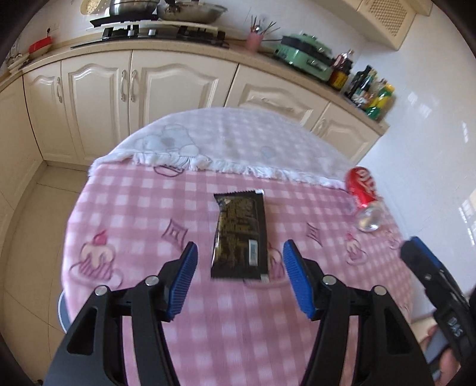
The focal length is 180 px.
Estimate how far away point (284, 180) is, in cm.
25.3
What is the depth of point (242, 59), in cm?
50.3
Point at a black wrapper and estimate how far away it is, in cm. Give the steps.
Pixel: (240, 235)
Endpoints: (214, 235), (267, 235)
Size in the image = 267 - 214 = 53 px
Actual size ≈ 5.1 cm
Distance = focal length · actual size / size in the image = 180 · 5.1 / 53 = 17.3 cm
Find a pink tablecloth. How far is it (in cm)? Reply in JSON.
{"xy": [143, 208], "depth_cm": 16.0}
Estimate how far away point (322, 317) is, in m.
0.06
